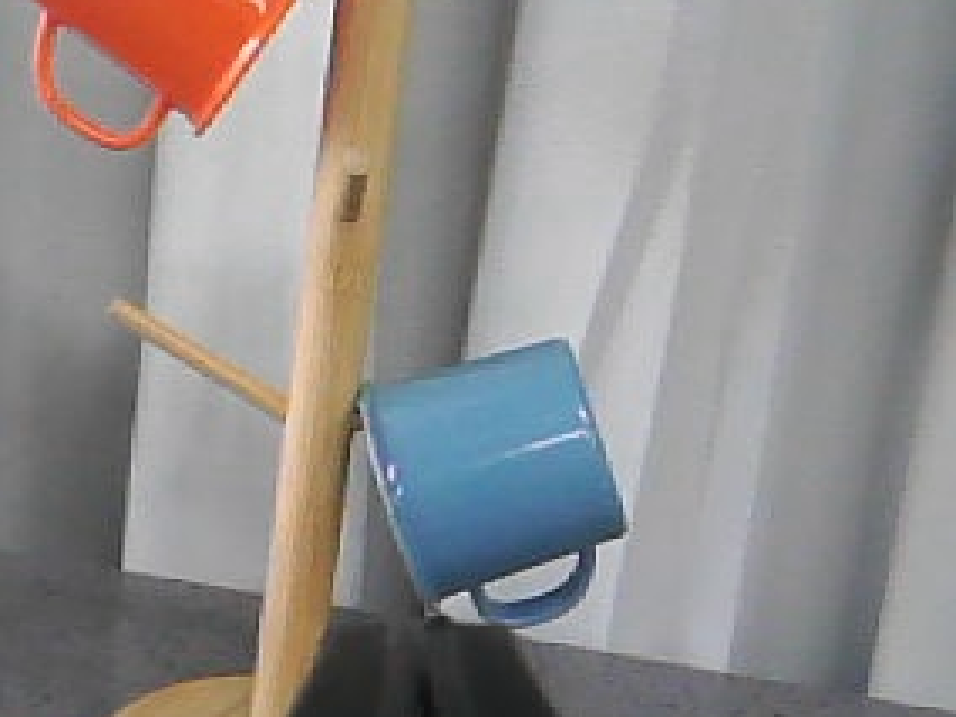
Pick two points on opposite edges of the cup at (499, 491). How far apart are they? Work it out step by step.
True span ≈ 6.7 cm
Edges: (393, 525), (605, 458)
Span in pixels = √((605 − 393)² + (525 − 458)²) = 222 px
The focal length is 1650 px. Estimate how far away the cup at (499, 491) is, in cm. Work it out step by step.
Distance from the camera = focal length × true span ÷ span in pixels = 1650 × 6.7 ÷ 222 = 49.8 cm
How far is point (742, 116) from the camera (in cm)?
61.9
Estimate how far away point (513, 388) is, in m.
0.503
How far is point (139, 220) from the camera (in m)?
0.691
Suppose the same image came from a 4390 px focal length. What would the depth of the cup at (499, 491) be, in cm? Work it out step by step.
Distance from the camera = focal length × true span ÷ span in pixels = 4390 × 6.7 ÷ 222 = 132.5 cm
